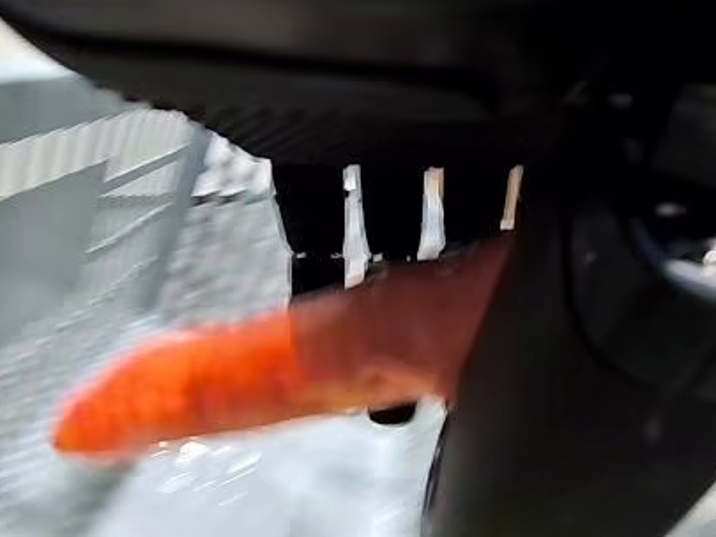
Prompt: Camera-to-pixel (312, 149) range (inches)? Reply in plain English.
Response: 3.2 inches or so.

Prompt: is the camera less than 1 inch away from pixel (655, 295)
Answer yes or no.
Response: No

Prompt: Is it the case that pixel (437, 384) lies farther from the camera than pixel (702, 433)? Answer yes or no.
Response: Yes

